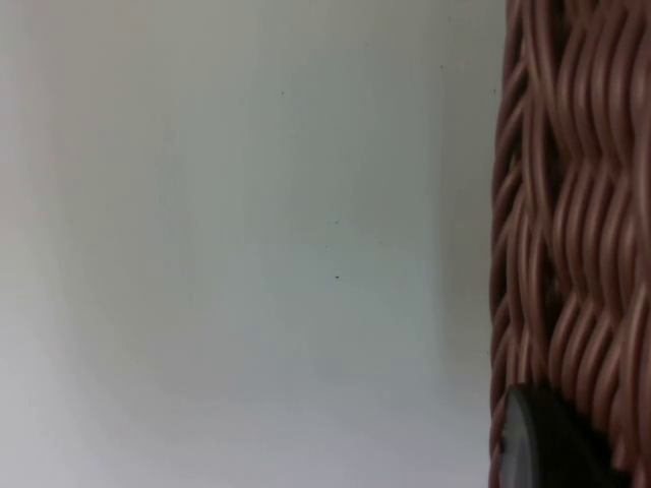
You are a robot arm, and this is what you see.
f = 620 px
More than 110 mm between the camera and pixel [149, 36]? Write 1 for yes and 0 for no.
1

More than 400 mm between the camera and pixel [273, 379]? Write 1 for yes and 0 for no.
0

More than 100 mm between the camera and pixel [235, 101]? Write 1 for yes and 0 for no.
1

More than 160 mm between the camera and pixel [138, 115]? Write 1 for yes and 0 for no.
1

